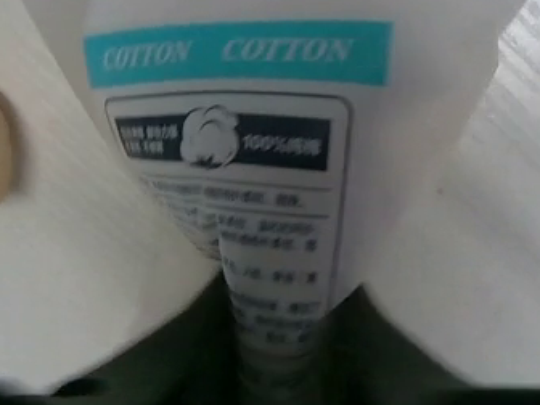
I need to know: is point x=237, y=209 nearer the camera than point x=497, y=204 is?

yep

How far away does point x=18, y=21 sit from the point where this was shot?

165 mm

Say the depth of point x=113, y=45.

124 mm

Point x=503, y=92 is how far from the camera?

154 mm

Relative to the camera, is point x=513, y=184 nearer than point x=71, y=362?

yep

